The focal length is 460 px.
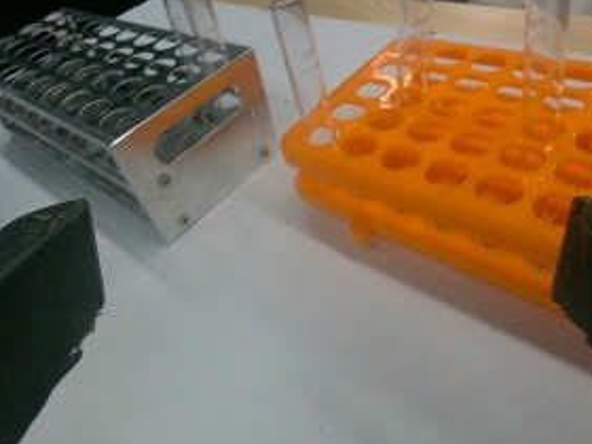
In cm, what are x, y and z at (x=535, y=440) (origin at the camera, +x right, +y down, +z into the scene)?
(8.5, 7.7, 16.2)

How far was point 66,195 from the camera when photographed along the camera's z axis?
326 mm

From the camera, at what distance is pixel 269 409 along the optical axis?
190 millimetres

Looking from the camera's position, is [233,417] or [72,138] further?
[72,138]

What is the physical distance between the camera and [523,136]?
20.0cm

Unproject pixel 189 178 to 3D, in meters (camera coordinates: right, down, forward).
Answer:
(-0.061, -0.025, 0.263)

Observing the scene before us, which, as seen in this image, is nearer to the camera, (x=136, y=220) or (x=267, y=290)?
(x=267, y=290)

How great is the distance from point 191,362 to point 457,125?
165 millimetres

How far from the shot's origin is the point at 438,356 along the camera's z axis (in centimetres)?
19.1

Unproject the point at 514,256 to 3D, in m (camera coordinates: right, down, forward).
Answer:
(0.091, 0.014, 0.191)

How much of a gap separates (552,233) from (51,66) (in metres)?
0.311

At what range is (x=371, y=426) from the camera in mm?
178

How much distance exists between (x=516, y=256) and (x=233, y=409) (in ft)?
0.441

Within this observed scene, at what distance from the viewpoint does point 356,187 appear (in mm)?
214

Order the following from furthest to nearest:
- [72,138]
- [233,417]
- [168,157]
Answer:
[72,138], [168,157], [233,417]

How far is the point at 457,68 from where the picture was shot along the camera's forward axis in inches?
9.73

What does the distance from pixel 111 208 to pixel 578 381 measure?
10.79 inches

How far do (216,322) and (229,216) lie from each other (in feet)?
0.241

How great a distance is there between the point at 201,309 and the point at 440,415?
121 millimetres

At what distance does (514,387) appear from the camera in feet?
0.579

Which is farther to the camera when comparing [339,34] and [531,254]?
[339,34]

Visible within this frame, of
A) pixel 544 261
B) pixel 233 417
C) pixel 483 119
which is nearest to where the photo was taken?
pixel 544 261

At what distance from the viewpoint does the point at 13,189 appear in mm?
346
